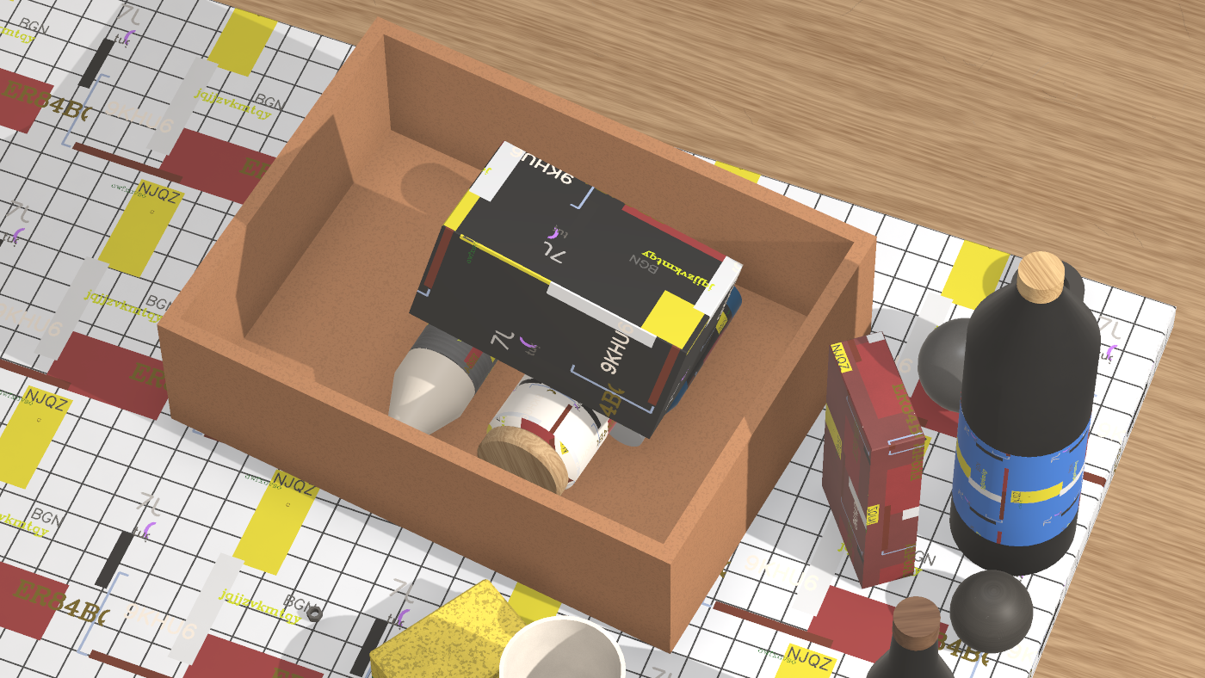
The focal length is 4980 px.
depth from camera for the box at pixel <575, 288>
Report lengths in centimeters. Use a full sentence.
From the viewpoint of this photo, the box at pixel <575, 288> is 332 centimetres away.
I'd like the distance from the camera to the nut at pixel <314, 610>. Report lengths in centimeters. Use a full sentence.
From the lens, the nut at pixel <314, 610> is about 342 centimetres away.
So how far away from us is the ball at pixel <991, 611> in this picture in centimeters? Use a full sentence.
The estimated depth of the ball at pixel <991, 611> from the camera is 336 centimetres.
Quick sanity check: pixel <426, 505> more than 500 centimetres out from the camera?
No.
